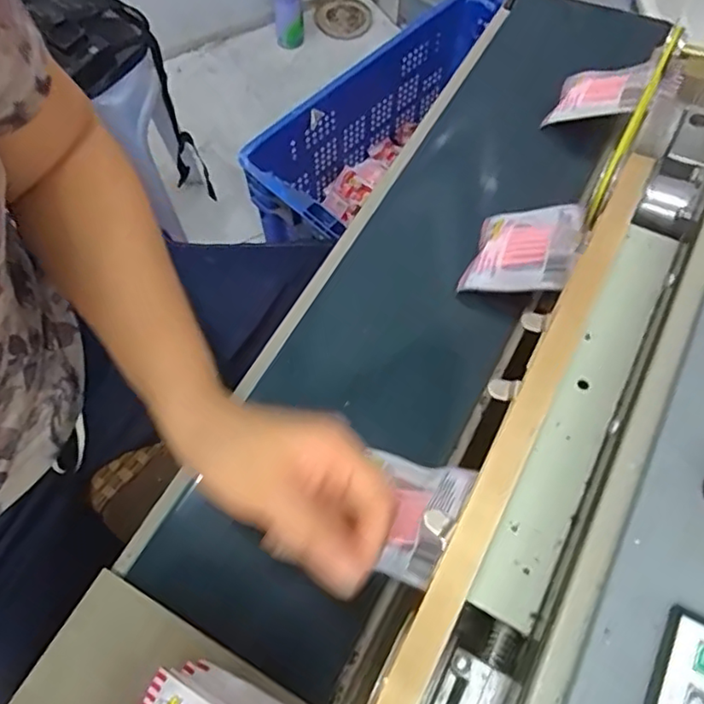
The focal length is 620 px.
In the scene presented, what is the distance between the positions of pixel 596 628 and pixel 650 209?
0.840 feet

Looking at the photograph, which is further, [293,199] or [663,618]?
[293,199]

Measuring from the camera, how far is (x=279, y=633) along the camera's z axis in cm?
40.5

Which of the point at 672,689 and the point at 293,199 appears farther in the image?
the point at 293,199

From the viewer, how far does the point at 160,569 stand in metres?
0.416

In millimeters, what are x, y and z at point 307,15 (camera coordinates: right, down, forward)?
(-110, -830, 1507)

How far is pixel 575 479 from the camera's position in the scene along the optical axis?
285 millimetres

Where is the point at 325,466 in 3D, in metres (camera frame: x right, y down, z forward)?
(-0.012, 0.054, 0.289)

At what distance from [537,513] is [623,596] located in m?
0.056

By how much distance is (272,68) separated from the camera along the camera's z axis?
4.898 ft

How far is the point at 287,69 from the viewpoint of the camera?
58.69 inches

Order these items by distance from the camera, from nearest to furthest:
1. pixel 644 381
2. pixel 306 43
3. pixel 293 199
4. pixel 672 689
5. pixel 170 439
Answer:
pixel 672 689 → pixel 644 381 → pixel 170 439 → pixel 293 199 → pixel 306 43

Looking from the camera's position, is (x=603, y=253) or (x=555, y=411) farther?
(x=603, y=253)

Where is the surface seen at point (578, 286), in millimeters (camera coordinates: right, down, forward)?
(124, -36, 339)

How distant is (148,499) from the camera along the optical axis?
0.528 m

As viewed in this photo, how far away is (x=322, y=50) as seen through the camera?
150.2cm

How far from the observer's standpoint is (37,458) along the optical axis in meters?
0.387

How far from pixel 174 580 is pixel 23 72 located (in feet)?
1.037

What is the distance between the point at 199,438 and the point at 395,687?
0.140m

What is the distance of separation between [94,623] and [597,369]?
0.307 meters

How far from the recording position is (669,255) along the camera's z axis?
13.44 inches

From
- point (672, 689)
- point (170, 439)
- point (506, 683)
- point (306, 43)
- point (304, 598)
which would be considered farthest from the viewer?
point (306, 43)
